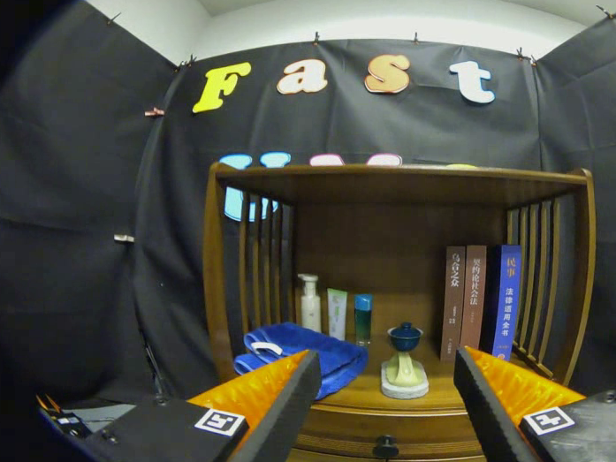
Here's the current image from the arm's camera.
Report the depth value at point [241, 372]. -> Its depth is about 41.3 centimetres.
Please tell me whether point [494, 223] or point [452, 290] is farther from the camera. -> It would be point [494, 223].
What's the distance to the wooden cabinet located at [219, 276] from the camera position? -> It's roughly 42.5 centimetres from the lens.
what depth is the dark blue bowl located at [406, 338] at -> I'd estimate 52.1 centimetres.
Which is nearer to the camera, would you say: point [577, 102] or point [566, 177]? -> It's point [566, 177].
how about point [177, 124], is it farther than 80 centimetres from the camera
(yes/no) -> yes
